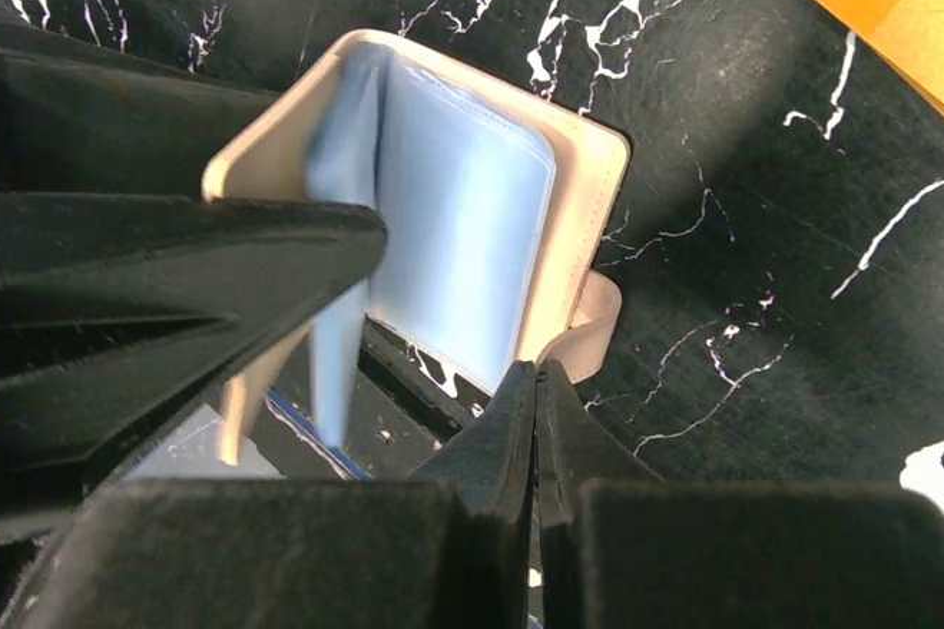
Taking the card holder seen at (258, 169) as the fixed target, in which direction, right or left, must the wallet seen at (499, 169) travel within the frame?
Answer:
left
Would going 6cm forward take the gripper's fingertips beyond the wallet? Write 1 for yes and 0 for no.
Answer:
1
